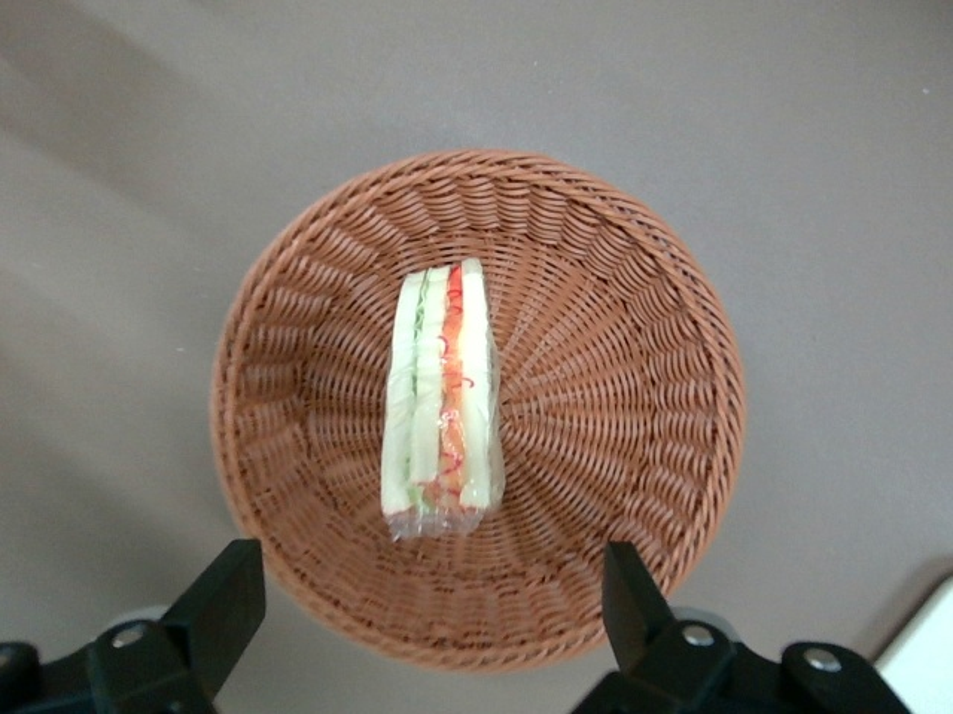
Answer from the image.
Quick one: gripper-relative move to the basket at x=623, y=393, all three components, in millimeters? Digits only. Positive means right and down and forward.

[100, -3, 190]

